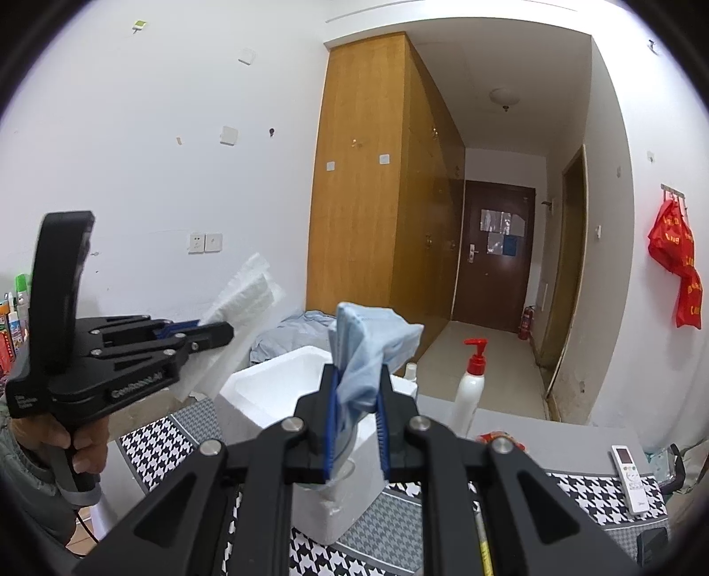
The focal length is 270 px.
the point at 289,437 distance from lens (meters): 0.070
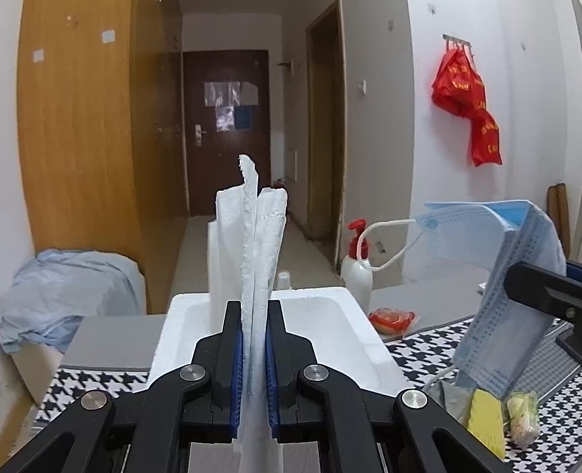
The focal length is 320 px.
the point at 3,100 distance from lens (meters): 0.847
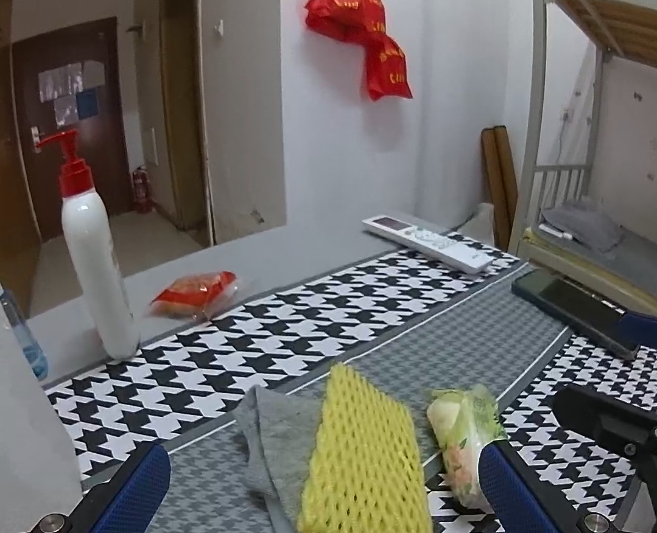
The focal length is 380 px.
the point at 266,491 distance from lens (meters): 0.165
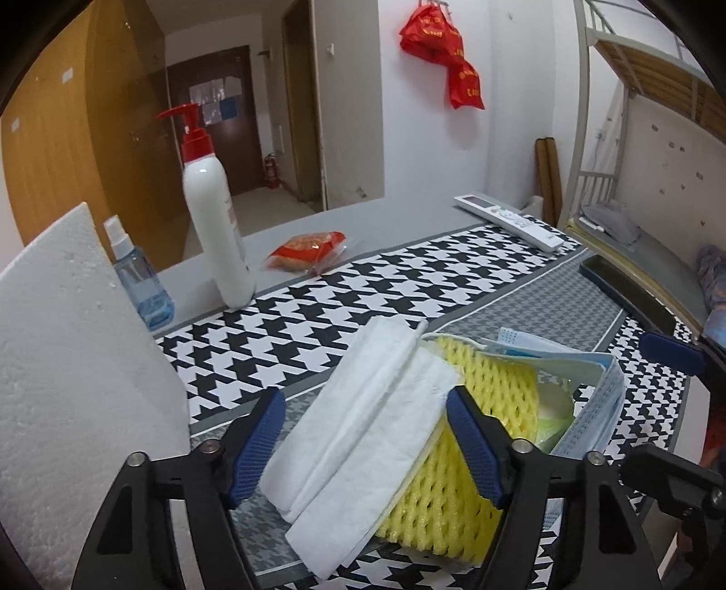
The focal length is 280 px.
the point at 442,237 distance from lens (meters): 0.342
